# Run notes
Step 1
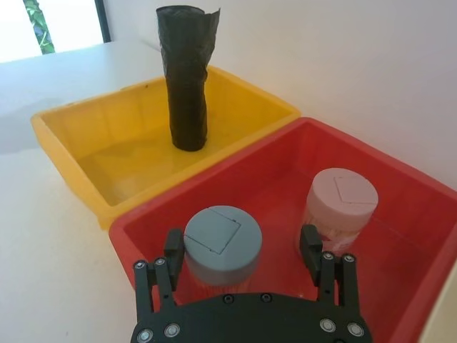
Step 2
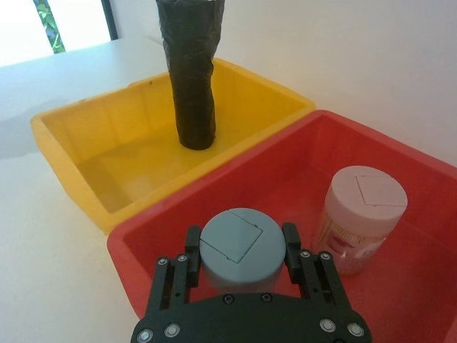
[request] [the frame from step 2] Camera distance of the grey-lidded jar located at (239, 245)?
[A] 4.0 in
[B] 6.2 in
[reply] [B]
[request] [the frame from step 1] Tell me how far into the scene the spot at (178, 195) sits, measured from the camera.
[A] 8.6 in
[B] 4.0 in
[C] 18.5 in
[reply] [A]
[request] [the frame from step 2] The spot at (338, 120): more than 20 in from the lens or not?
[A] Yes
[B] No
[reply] [B]
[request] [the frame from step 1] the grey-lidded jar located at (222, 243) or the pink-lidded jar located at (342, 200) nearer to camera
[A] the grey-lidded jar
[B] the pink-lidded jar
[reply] [A]
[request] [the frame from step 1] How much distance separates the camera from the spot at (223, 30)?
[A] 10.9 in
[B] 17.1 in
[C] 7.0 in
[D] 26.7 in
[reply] [B]
